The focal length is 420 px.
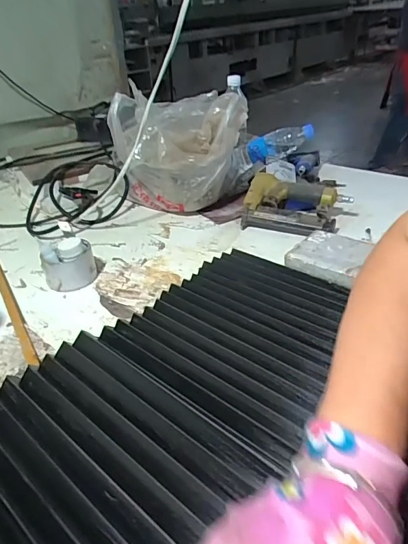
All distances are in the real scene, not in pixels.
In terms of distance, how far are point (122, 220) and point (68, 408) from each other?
58.3cm

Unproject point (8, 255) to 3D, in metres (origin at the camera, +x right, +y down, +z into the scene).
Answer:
(-0.385, -0.032, 0.823)

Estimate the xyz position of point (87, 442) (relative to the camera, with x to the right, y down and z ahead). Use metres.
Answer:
(-0.108, 0.158, 0.387)

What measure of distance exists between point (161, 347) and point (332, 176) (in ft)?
2.387

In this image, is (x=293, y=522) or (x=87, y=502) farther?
(x=87, y=502)

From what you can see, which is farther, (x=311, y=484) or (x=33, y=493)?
(x=33, y=493)

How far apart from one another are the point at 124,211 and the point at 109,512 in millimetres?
737

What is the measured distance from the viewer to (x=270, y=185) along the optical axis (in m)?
0.872

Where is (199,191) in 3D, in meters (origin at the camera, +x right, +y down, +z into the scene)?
(-0.009, -0.167, 0.868)

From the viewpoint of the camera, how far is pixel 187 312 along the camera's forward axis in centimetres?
55.8

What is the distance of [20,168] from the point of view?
1.103 m

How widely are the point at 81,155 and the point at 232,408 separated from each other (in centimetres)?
94.3

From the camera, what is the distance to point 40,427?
0.393m

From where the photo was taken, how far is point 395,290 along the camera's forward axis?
0.299 meters

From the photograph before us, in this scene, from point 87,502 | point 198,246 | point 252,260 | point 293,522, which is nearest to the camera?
point 293,522

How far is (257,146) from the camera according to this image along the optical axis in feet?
3.551

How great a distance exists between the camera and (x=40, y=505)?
0.328 metres

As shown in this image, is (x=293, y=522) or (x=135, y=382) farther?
(x=135, y=382)

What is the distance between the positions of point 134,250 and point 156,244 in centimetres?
4.5

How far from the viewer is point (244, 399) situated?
424 mm

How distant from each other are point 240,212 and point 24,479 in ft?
2.190

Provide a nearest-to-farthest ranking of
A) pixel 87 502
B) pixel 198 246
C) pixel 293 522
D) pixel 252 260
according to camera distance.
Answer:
pixel 293 522
pixel 87 502
pixel 252 260
pixel 198 246

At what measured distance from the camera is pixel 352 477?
8.75 inches
